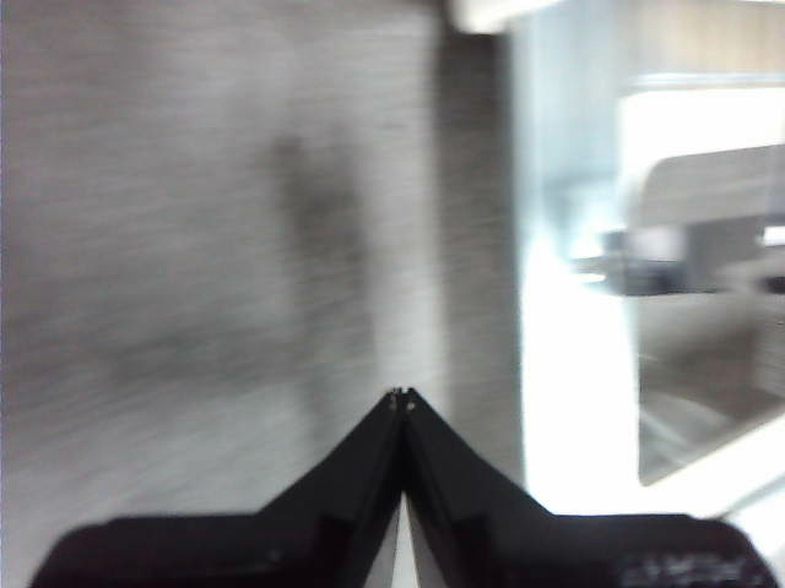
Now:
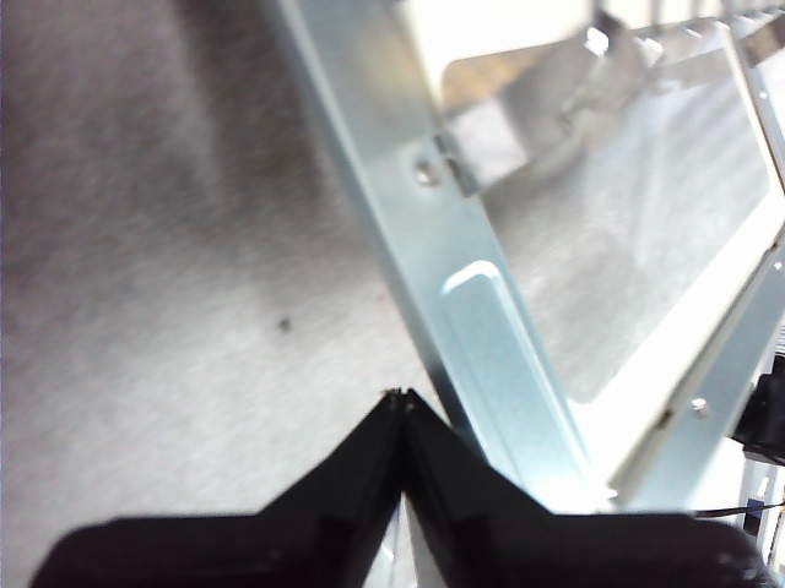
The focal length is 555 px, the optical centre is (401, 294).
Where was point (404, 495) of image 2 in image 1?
on the gripper
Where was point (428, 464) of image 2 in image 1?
on the gripper
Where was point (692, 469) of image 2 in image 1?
out of view
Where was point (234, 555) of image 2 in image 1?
on the gripper
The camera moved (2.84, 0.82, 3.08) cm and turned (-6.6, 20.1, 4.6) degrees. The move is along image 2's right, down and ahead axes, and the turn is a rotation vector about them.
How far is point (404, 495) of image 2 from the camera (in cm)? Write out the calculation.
Match in image 1: it moves with the camera, so can't triangulate
Estimated depth ≈ 11.5 cm
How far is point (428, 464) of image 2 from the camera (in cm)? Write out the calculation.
Match in image 1: it moves with the camera, so can't triangulate
Estimated depth ≈ 9.3 cm
